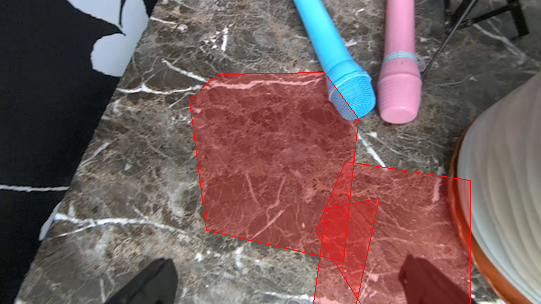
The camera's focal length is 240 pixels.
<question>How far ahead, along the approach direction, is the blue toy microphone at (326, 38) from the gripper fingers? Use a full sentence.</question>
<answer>In the gripper's forward direction, the gap from the tips to the blue toy microphone at (326, 38) measures 24.2 cm.</answer>
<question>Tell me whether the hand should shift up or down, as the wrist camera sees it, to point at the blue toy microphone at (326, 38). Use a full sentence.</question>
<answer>To point straight at the blue toy microphone at (326, 38), the robot's hand shifts in its camera picture up.</answer>
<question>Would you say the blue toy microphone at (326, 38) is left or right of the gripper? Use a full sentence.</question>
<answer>From the hand's current position, the blue toy microphone at (326, 38) is to the right.</answer>
